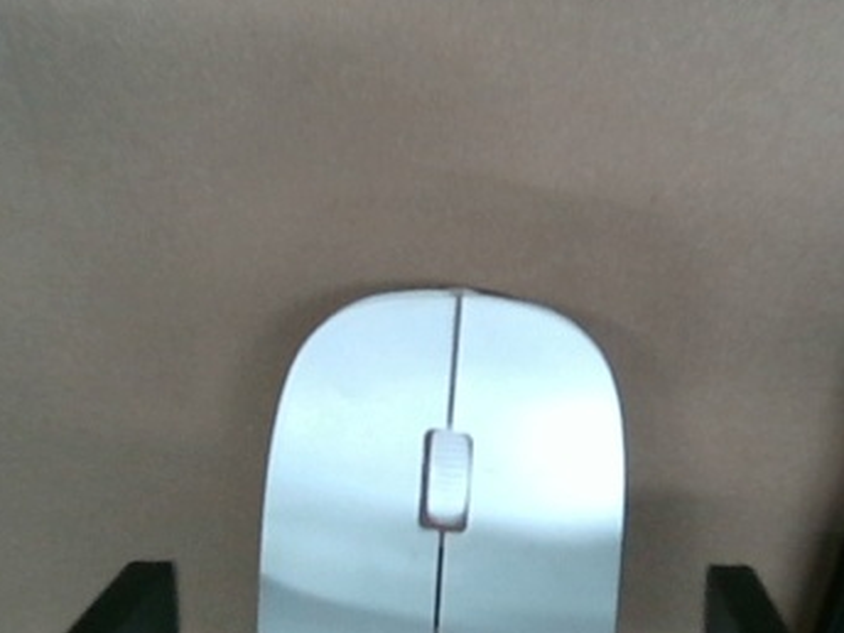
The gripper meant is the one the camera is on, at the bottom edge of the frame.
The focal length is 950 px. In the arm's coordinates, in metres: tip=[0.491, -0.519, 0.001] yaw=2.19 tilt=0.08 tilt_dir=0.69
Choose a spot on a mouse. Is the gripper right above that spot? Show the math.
Mouse: pixel (440, 540)
Where the gripper would land: (441, 627)
Offset right in the picture ≈ 0.002 m
Offset up in the picture ≈ 0.025 m
Picture right, in the arm's axes = (cos(yaw), sin(yaw)) = (cos(2.19), sin(2.19)) = (-0.580, 0.814)
Picture up, in the arm's axes = (-sin(yaw), cos(yaw)) = (-0.814, -0.580)
Move = offset right × picture right + offset up × picture up = 0.002 × (-0.580, 0.814) + 0.025 × (-0.814, -0.580) = (-0.022, -0.013) m
Goal = tip + move = (0.491, -0.519) + (-0.022, -0.013) = (0.469, -0.532) m
Length of the move = √((-0.022)² + (-0.013)²) = 0.026 m
Lined up (within 0.02 m)? 0.026 ≥ 0.02, so no
